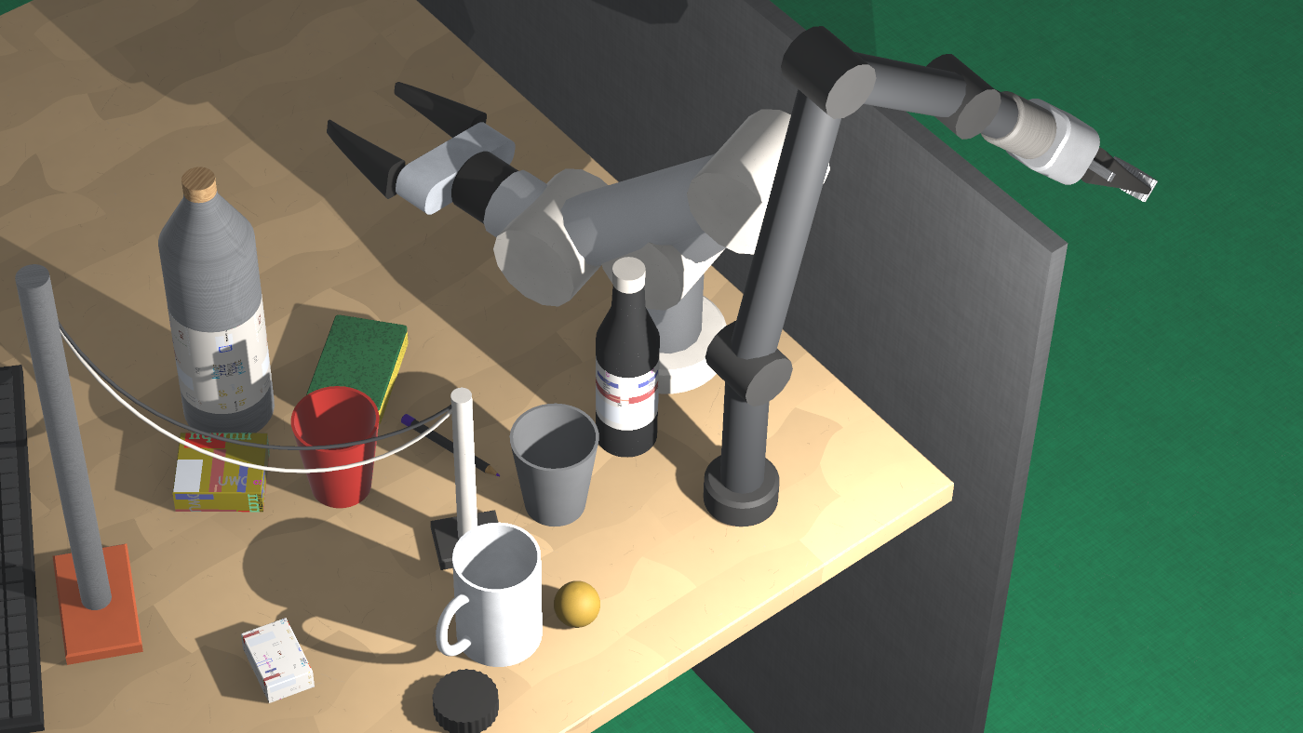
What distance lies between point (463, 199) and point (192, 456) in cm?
36.0

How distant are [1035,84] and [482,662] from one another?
2.060m

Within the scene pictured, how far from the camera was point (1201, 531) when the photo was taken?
3928 millimetres

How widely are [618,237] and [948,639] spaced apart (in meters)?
0.662

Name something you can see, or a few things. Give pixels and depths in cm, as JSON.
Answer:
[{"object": "box", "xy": [218, 477], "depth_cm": 281.3}, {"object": "ball", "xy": [577, 604], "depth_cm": 270.8}]

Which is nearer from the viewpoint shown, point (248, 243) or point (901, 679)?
point (248, 243)

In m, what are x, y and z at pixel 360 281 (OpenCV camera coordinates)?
(-0.294, -0.086, 3.026)

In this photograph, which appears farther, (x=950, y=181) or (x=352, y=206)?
(x=352, y=206)

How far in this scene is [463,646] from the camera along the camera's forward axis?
2686mm

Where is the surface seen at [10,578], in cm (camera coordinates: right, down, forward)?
(-58.8, 19.4, 274.4)

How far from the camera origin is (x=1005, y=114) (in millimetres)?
2731

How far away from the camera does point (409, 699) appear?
268.2 centimetres

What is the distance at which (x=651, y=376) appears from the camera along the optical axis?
2.803 m

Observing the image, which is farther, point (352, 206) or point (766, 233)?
point (352, 206)

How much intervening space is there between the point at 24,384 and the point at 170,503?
21.7cm

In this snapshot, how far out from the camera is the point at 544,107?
335.9 centimetres

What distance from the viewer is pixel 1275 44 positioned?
4.572 meters

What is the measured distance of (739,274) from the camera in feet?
10.419
